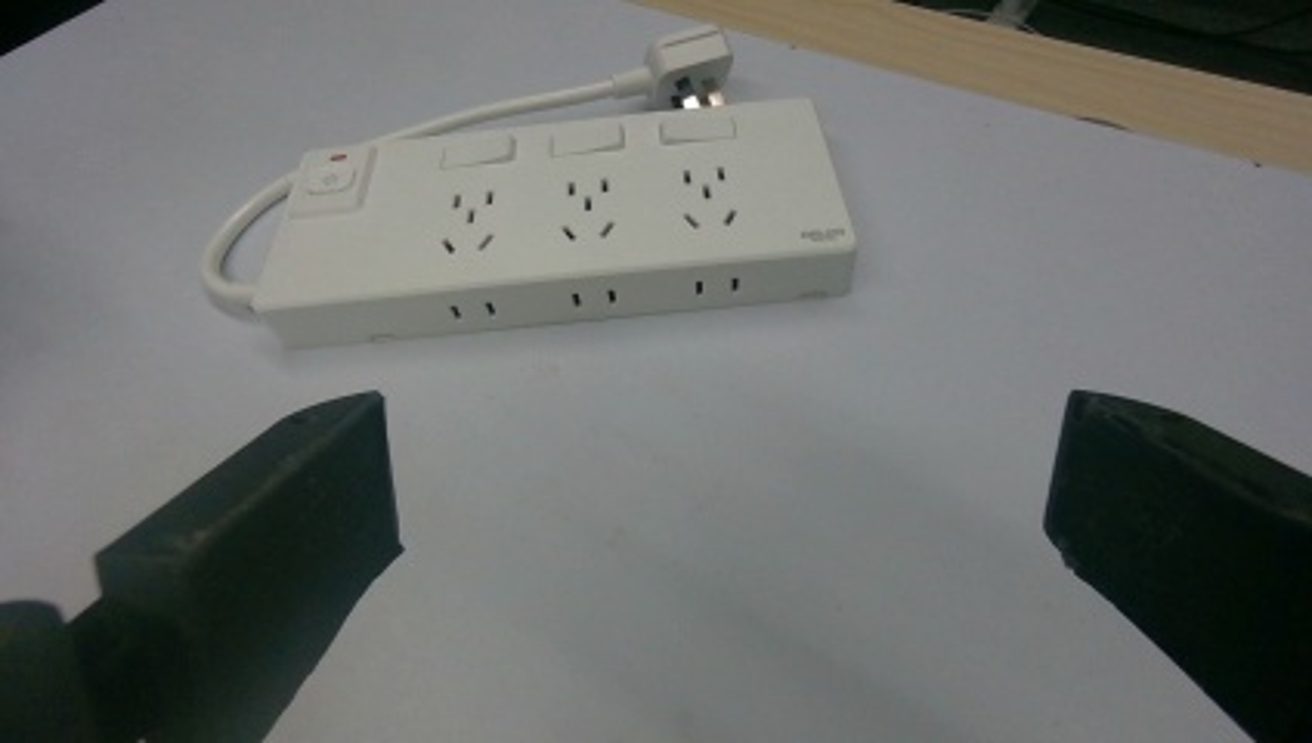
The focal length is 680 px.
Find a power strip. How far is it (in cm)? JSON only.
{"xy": [567, 212], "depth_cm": 24.8}
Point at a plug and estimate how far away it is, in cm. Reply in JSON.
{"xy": [688, 63], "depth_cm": 28.3}
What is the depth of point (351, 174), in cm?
26.5
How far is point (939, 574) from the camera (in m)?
0.189
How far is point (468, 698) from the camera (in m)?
0.180
